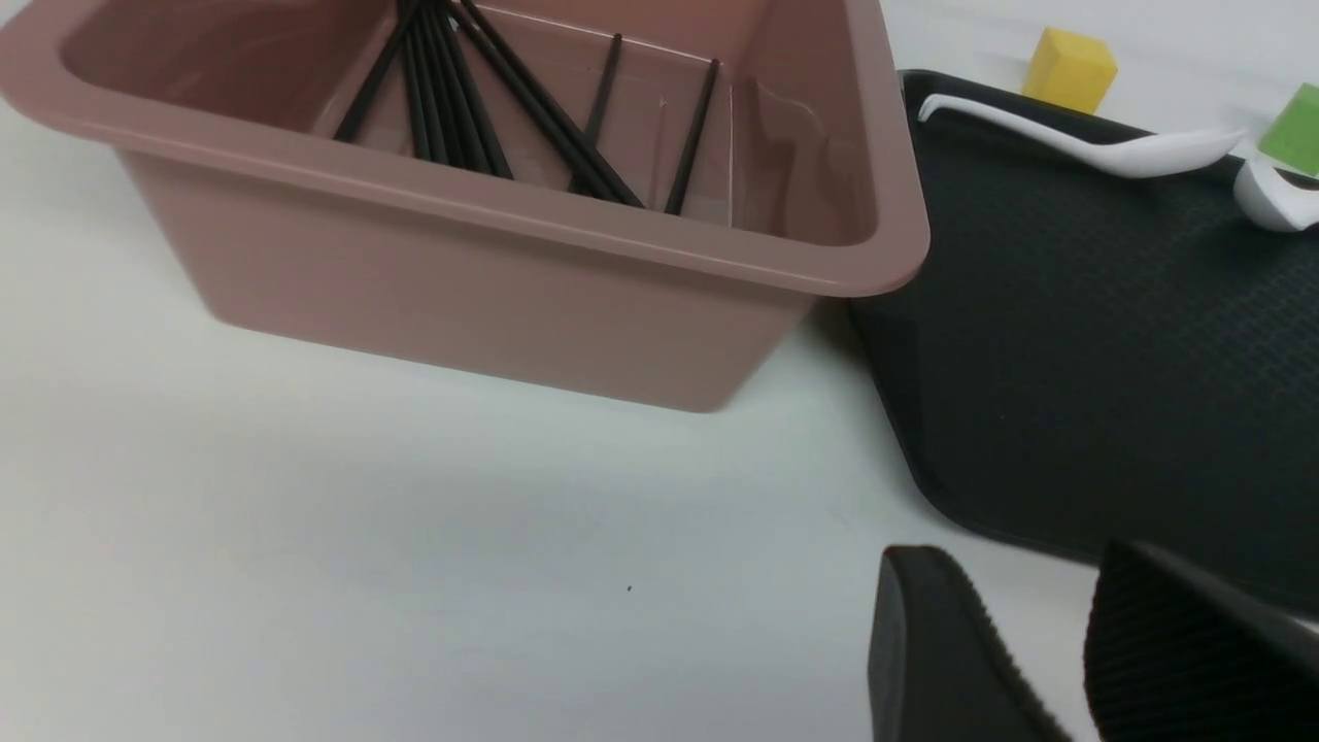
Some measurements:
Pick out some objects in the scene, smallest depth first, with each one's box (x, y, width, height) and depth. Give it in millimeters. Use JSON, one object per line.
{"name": "black tray", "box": [851, 71, 468, 542], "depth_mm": 345}
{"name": "black stick", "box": [422, 2, 70, 172], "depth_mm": 350}
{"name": "black stick", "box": [396, 0, 35, 161], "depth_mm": 351}
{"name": "black stick", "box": [440, 0, 73, 179], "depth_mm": 359}
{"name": "black stick", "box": [334, 0, 87, 142], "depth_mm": 365}
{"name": "black stick", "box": [665, 60, 55, 155], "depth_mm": 367}
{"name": "brown plastic bin", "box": [0, 0, 928, 411], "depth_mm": 368}
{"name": "black stick", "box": [453, 13, 164, 189], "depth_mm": 371}
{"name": "black stick", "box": [415, 14, 53, 154], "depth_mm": 375}
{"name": "white plastic spoon", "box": [1233, 156, 86, 76], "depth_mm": 430}
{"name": "white plastic spoon", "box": [918, 94, 328, 85], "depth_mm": 450}
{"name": "yellow block", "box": [1023, 27, 95, 86], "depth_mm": 489}

